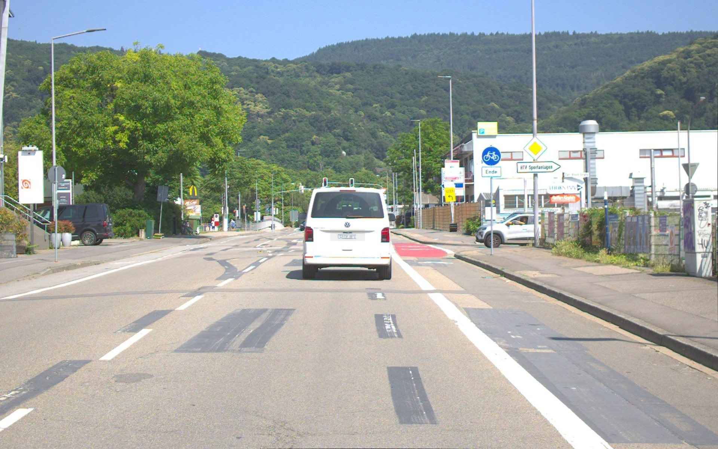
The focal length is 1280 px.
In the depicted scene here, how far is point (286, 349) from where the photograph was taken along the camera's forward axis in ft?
45.9

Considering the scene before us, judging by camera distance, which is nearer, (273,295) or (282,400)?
(282,400)

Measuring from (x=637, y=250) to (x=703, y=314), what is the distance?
46.6 feet

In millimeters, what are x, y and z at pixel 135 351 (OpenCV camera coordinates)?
(-2366, 1401, 13715)

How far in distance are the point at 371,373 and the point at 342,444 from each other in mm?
3649

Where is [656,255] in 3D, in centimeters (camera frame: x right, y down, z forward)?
(673, 79, 2879)

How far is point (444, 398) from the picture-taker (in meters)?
10.5

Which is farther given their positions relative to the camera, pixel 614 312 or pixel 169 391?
pixel 614 312

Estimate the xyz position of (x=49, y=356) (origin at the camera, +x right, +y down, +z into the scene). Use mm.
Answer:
(-3220, 1415, 13419)

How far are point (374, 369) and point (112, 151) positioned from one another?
64278 millimetres

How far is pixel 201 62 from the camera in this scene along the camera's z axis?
77722 mm

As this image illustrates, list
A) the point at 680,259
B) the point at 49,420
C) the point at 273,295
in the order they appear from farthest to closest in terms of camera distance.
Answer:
the point at 680,259 → the point at 273,295 → the point at 49,420

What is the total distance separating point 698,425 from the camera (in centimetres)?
935

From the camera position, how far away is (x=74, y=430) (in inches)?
350

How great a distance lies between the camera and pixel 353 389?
36.1 feet

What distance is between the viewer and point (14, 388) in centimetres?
1108

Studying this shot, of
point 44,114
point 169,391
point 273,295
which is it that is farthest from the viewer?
point 44,114

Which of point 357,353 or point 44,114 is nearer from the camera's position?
point 357,353

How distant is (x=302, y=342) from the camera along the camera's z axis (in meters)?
14.7

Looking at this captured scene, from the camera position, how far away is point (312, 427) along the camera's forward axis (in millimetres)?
9103

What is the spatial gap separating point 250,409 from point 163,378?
2.24m

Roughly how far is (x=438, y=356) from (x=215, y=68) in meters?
67.1

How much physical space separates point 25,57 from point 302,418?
50.9m
